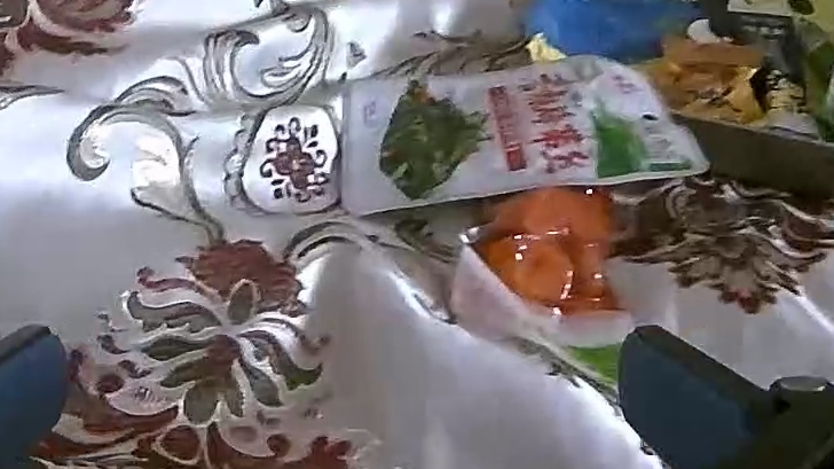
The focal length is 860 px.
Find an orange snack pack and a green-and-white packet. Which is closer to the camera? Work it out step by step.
Orange snack pack: pixel (545, 260), depth ≈ 32.5 cm
Green-and-white packet: pixel (505, 134), depth ≈ 38.3 cm
Depths: 32.5 < 38.3
Closer: orange snack pack
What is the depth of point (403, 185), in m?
0.37
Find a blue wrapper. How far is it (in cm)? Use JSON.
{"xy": [608, 14], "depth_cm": 54.0}
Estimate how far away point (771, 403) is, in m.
0.09
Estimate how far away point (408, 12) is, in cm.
48.9
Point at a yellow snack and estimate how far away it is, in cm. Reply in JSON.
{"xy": [711, 71], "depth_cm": 46.6}
